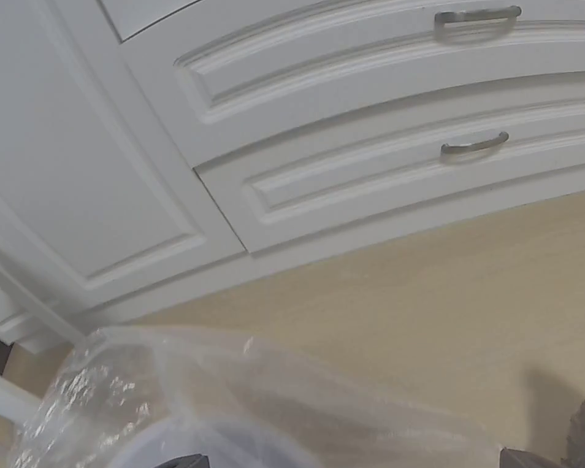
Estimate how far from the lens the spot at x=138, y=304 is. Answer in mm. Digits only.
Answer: 661
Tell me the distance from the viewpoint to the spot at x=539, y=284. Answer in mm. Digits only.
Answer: 395
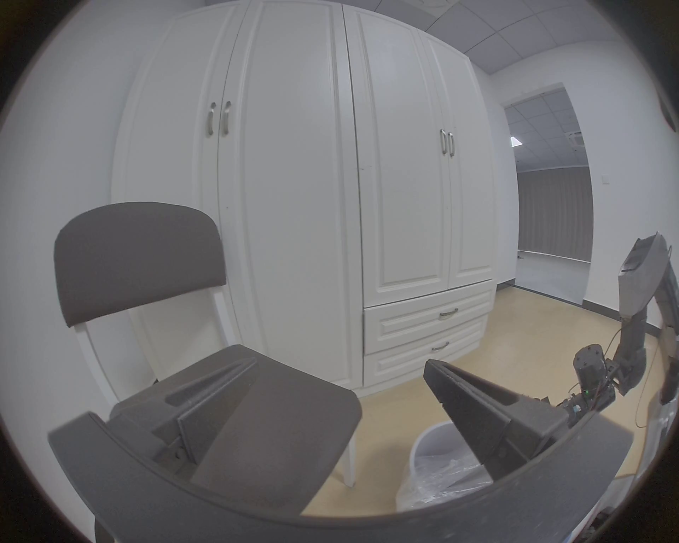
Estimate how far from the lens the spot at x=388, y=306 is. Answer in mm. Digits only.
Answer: 617
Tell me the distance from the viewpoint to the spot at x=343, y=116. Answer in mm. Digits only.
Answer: 457
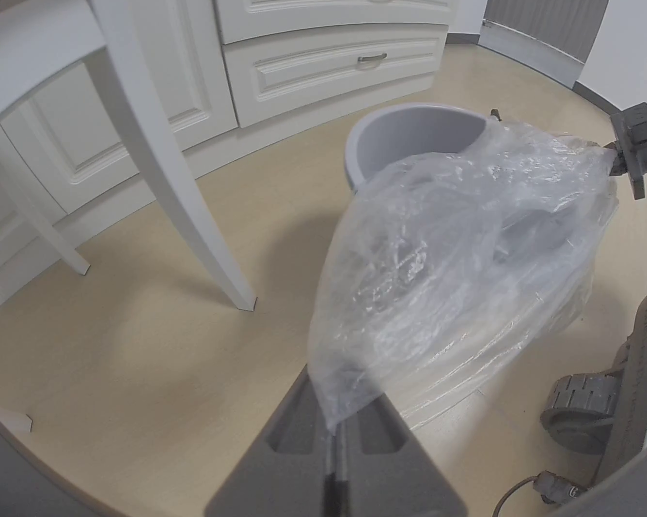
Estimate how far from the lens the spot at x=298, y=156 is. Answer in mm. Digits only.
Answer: 563
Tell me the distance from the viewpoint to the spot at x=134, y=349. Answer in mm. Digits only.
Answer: 334
